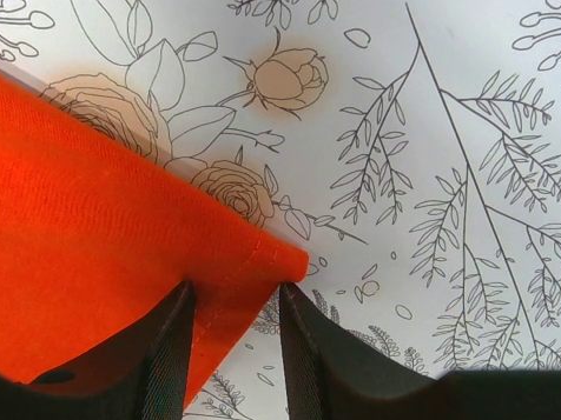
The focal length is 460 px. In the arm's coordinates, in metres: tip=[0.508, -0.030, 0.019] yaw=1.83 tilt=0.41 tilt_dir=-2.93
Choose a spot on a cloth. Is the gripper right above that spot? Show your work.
Cloth: pixel (22, 237)
Spot straight below the gripper: (235, 286)
Error right in the image ~ -0.065 m
Error up in the image ~ 0.018 m
Image right, in the arm's axes = (cos(yaw), sin(yaw)) = (cos(1.83), sin(1.83)) = (-0.256, 0.967)
Image up, in the arm's axes = (-sin(yaw), cos(yaw)) = (-0.967, -0.256)
Move = error right * image right + error up * image up = -0.065 * (-0.256, 0.967) + 0.018 * (-0.967, -0.256) = (-0.001, -0.067) m
Goal = tip + move = (0.508, -0.030) + (-0.001, -0.067) = (0.507, -0.097) m
Distance to move = sqrt((-0.001)**2 + (-0.067)**2) = 0.067 m
Lined up (within 0.02 m)? 0.067 >= 0.02, so no
